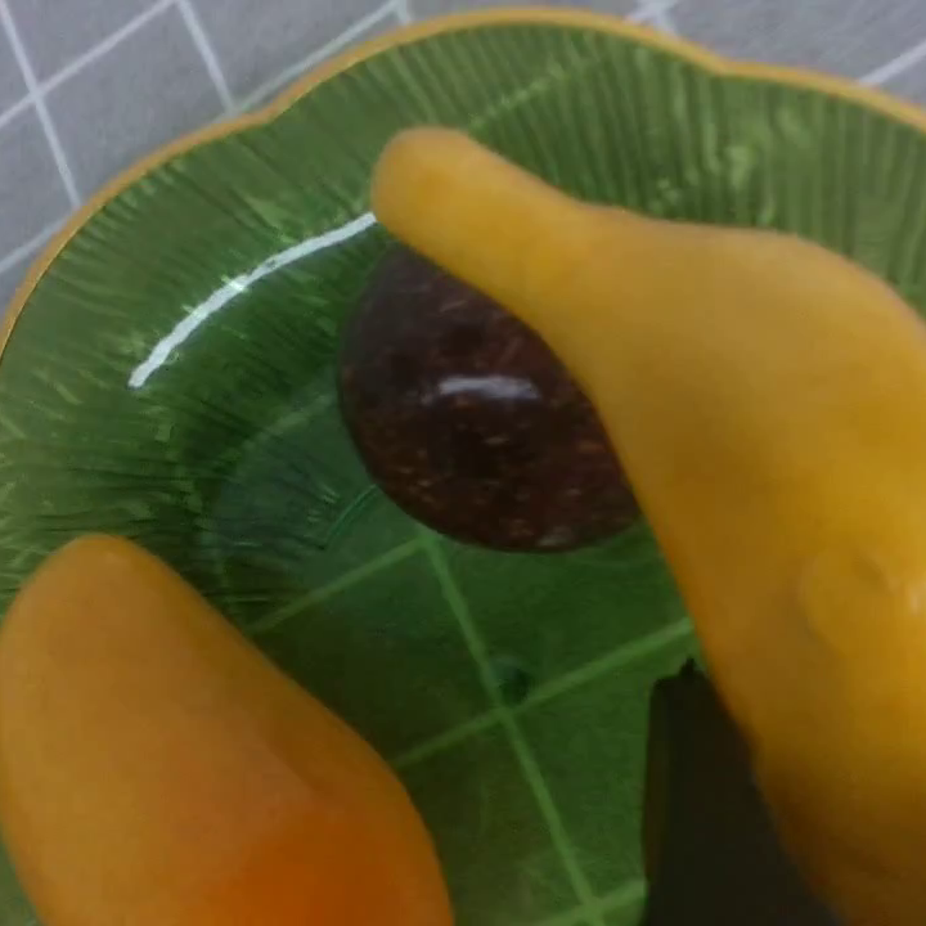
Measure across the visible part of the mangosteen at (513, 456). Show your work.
Physical size ≈ 6.4 cm
Endpoints: (346, 326), (613, 533)
Size in pixels = √((613 − 346)² + (533 − 326)²) = 338 px
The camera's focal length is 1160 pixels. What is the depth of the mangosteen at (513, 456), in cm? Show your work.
Distance from the camera = focal length × physical size ÷ size in pixels = 1160 × 6.4 ÷ 338 = 22.0 cm
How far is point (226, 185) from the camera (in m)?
0.26
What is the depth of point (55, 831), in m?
0.21
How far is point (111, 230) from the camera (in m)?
0.26
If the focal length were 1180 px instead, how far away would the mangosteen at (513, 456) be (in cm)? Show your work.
Distance from the camera = focal length × physical size ÷ size in pixels = 1180 × 6.4 ÷ 338 = 22.3 cm
